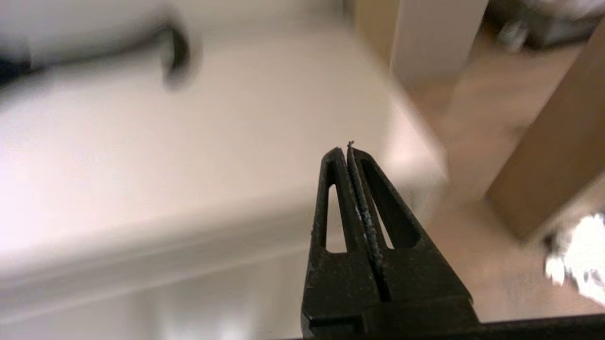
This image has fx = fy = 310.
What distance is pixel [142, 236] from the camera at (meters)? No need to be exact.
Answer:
It's 0.26 meters away.
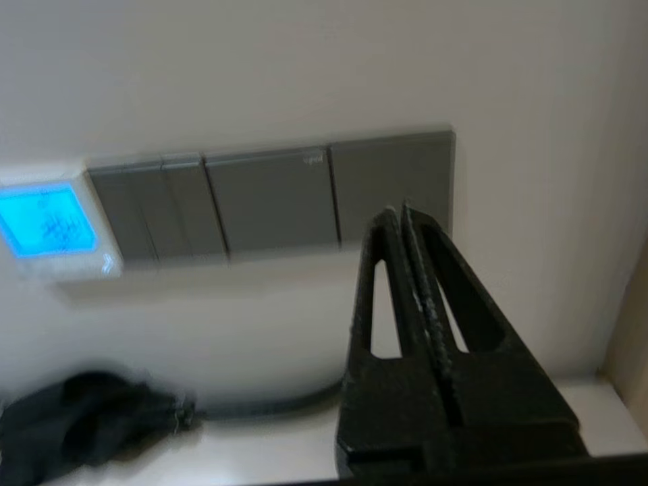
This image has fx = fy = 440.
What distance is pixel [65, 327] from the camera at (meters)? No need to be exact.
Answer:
It's 0.41 meters away.
